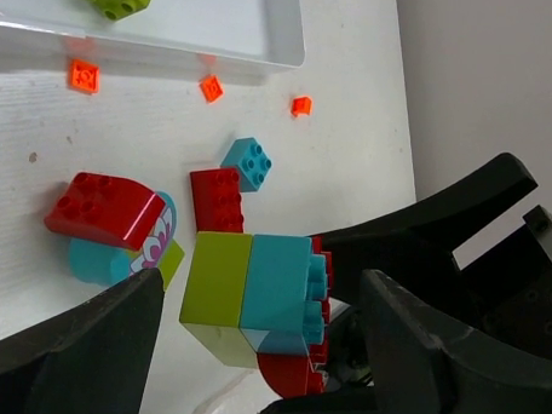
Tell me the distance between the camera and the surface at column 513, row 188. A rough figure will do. 20 cm
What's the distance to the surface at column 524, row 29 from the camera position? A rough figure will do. 63 cm
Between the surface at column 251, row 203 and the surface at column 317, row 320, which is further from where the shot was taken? the surface at column 251, row 203
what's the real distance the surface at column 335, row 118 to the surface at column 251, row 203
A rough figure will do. 18 cm
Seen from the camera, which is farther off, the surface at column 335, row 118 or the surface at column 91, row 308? the surface at column 335, row 118
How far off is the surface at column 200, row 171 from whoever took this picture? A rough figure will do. 35 cm
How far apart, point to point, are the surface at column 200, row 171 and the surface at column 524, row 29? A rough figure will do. 52 cm
